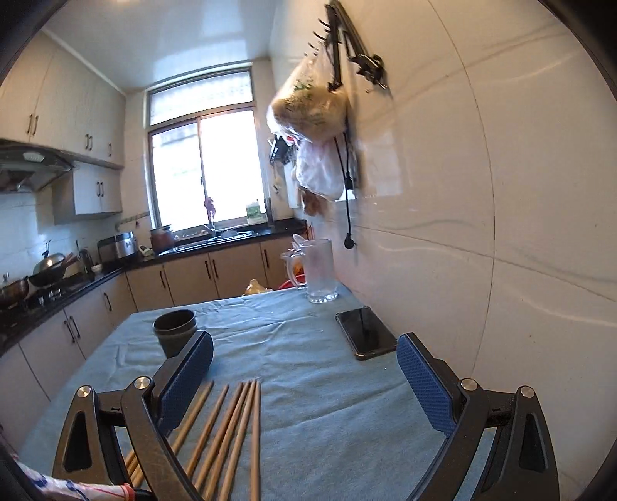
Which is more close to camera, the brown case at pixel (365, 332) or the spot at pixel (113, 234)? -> the brown case at pixel (365, 332)
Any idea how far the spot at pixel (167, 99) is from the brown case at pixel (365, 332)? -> 2.722 meters
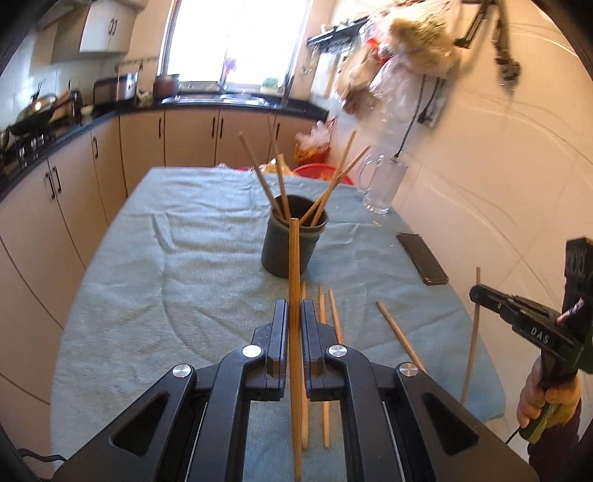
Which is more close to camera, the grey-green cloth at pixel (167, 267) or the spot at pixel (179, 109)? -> the grey-green cloth at pixel (167, 267)
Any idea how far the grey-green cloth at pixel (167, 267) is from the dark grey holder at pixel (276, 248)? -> 0.165 meters
